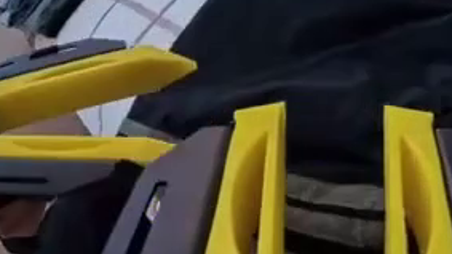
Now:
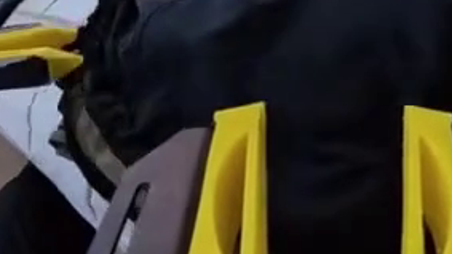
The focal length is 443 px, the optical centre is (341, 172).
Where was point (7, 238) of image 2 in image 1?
[73, 231]
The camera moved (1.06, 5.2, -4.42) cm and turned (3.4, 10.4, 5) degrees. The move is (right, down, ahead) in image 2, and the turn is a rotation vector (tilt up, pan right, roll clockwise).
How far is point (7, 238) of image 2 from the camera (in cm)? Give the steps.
Match in image 1: (73, 231)
Lens distortion: too large to triangulate
Depth by eye: about 48.0 cm
